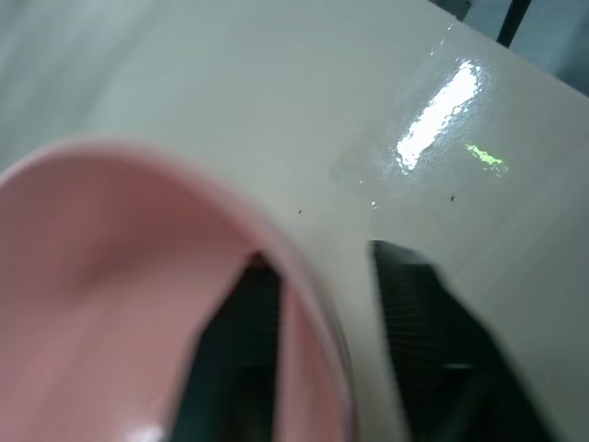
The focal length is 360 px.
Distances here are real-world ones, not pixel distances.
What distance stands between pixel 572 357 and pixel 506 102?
0.08 metres

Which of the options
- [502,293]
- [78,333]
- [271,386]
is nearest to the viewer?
[271,386]

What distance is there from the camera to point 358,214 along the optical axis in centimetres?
12.5

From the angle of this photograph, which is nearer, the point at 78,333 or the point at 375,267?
the point at 375,267

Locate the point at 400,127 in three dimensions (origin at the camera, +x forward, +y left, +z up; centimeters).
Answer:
(12.5, -3.7, 3.3)

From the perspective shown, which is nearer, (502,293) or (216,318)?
(216,318)

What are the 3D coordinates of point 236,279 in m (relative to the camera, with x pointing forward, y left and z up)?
(0.081, 0.013, -0.013)

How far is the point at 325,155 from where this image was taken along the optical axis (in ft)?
0.44

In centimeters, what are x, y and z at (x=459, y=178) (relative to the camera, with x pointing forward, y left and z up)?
(11.7, -5.3, 1.4)

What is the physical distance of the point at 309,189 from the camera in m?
0.13

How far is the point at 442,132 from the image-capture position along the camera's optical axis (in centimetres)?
12.1

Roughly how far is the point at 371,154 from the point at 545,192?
0.176ft

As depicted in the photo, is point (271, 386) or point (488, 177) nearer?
point (271, 386)

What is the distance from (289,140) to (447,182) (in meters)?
0.06

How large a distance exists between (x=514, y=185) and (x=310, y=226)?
0.213 feet

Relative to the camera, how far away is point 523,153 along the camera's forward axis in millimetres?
109

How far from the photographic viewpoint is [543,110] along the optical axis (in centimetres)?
10.8

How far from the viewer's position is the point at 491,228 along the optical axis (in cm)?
10.9

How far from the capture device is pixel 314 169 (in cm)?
13.3

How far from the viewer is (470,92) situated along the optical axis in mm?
118

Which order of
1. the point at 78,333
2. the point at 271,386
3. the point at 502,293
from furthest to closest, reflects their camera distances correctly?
the point at 78,333, the point at 502,293, the point at 271,386
